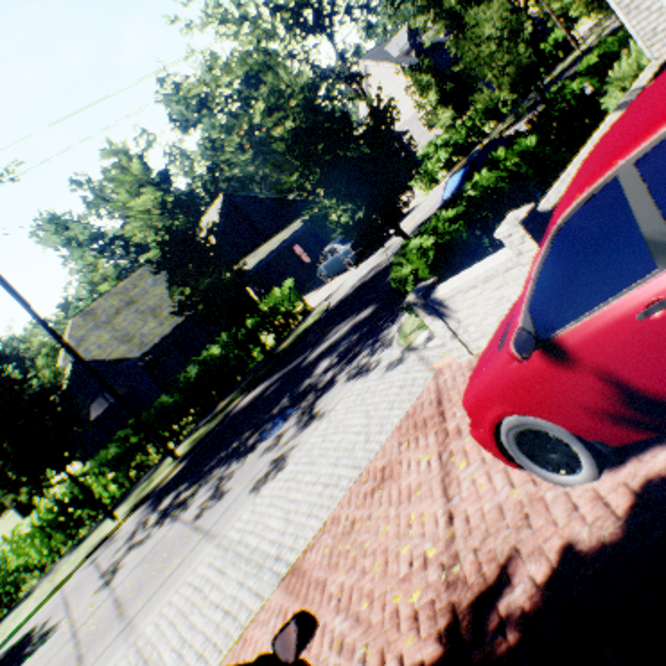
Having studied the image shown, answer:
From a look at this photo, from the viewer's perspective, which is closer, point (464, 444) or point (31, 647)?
point (464, 444)

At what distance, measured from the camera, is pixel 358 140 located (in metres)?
13.8

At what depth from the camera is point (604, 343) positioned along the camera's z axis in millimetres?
2942

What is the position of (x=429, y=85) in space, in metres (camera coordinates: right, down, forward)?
(5.14, -13.18, 28.53)

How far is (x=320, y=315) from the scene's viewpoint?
2347cm

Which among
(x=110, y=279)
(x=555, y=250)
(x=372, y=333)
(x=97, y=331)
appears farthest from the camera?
(x=110, y=279)

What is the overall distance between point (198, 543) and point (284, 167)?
25.5 ft

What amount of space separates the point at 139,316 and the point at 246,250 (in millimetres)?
7259

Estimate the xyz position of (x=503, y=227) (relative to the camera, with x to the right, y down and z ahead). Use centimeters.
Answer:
(203, -126, 651)

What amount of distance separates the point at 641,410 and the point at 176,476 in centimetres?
1748

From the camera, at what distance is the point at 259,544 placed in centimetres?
973

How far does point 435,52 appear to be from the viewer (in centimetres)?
5347

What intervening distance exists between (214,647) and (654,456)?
674cm

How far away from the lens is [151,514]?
56.7ft

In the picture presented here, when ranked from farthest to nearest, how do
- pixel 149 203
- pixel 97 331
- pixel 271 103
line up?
pixel 149 203
pixel 97 331
pixel 271 103

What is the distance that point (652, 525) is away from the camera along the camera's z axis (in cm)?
309

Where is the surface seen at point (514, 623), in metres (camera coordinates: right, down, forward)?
(1.09, 1.69, 3.59)

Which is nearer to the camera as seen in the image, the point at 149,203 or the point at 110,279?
the point at 149,203

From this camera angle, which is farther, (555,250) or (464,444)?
(464,444)

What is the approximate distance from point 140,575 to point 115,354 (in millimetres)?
21982

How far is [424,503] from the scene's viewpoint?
616 centimetres

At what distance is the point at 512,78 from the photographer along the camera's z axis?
53.2 ft

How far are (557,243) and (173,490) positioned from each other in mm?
16412
